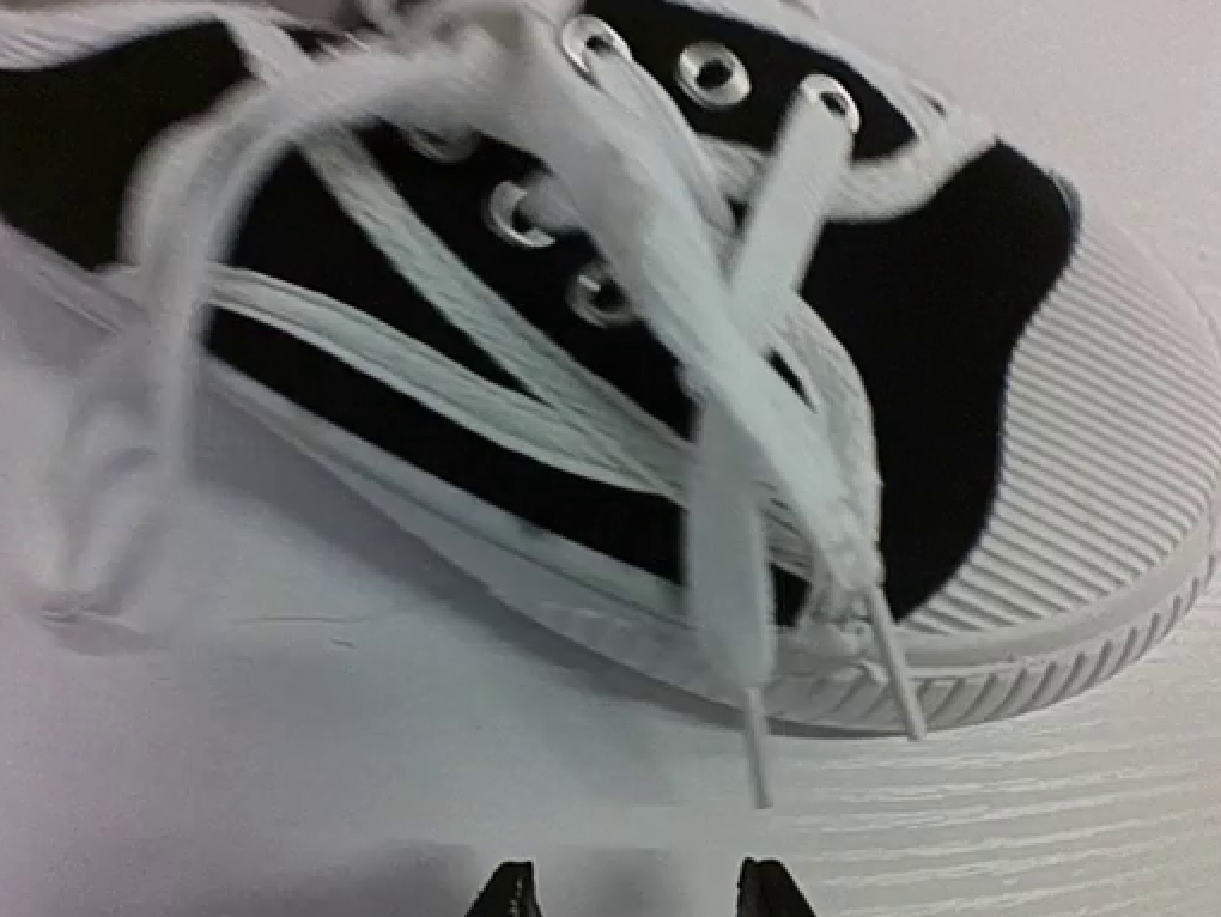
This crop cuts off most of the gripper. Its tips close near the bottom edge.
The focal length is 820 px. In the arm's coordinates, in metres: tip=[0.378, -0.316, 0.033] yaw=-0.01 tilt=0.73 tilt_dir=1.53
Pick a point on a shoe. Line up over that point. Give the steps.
Shoe: at (484, 204)
Spot straight below the gripper: (639, 866)
Offset right in the picture ≈ -0.019 m
Offset up in the picture ≈ 0.081 m
Picture right, in the arm's axes = (cos(yaw), sin(yaw)) = (cos(-0.01), sin(-0.01)) = (1.000, -0.010)
Picture up, in the arm's axes = (-sin(yaw), cos(yaw)) = (0.010, 1.000)
Move = offset right × picture right + offset up × picture up = -0.019 × (1.000, -0.010) + 0.081 × (0.010, 1.000) = (-0.018, 0.081) m
Goal = tip + move = (0.378, -0.316) + (-0.018, 0.081) = (0.360, -0.235) m
Distance to move = √((-0.018)² + 0.081²) = 0.083 m
Lined up already (within 0.02 m)? 0.083 ≥ 0.02, so no
